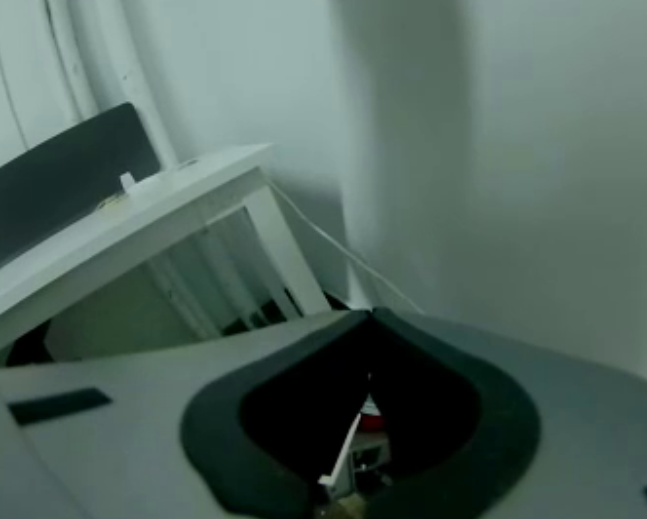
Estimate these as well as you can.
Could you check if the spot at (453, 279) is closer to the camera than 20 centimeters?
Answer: no
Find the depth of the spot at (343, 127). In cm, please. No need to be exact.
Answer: 49
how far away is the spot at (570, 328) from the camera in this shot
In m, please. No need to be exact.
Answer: 0.36
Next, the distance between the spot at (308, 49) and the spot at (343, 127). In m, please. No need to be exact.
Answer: 0.15
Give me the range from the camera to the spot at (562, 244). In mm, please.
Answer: 296
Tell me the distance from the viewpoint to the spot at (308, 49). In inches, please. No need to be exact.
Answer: 17
